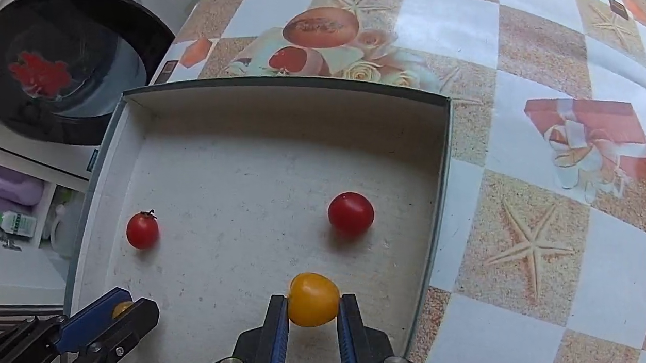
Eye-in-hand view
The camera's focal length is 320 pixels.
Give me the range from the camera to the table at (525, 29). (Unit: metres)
Roughly 0.138 m from the viewpoint.
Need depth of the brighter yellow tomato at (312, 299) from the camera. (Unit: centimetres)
11.3 cm.
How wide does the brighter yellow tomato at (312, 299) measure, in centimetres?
It's about 1.9 cm across.
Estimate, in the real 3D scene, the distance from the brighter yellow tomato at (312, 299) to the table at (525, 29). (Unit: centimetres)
roughly 20.7 cm
